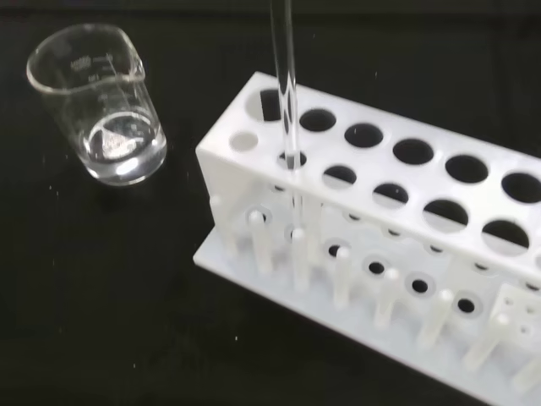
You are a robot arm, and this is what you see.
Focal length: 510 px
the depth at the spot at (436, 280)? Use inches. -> 12.7 inches
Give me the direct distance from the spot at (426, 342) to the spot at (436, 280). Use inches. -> 1.8 inches
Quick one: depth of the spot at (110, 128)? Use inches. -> 13.9 inches
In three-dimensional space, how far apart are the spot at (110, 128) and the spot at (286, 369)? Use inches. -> 7.7 inches
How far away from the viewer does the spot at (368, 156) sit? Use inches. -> 10.9 inches
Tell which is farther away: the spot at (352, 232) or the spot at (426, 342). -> The spot at (352, 232)
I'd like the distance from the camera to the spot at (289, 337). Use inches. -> 12.4 inches
